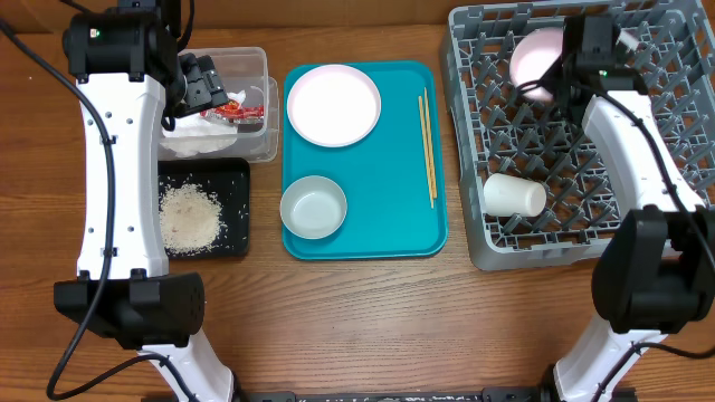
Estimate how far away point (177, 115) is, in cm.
62.8
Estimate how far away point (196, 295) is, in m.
0.510
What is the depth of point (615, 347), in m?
0.552
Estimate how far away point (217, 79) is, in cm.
65.7
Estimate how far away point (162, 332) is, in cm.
48.9
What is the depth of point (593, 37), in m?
0.635
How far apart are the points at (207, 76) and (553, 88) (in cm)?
50.9
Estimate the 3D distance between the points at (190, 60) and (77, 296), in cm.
32.9
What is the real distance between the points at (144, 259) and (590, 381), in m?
0.525
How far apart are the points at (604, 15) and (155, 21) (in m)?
0.520
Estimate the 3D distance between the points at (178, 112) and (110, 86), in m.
0.186
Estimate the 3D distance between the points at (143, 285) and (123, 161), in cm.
10.7
